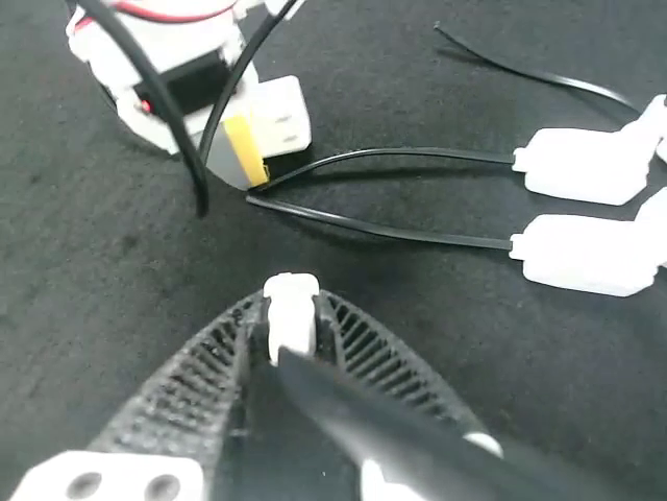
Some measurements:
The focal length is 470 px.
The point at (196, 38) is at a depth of 6in.
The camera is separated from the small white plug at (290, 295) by 5in.
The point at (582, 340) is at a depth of 8in.
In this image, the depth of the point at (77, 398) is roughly 8in.
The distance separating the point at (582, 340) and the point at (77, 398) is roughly 8in.
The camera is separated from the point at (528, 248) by 8in.
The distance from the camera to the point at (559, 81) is 10in.
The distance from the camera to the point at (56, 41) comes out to 11in.
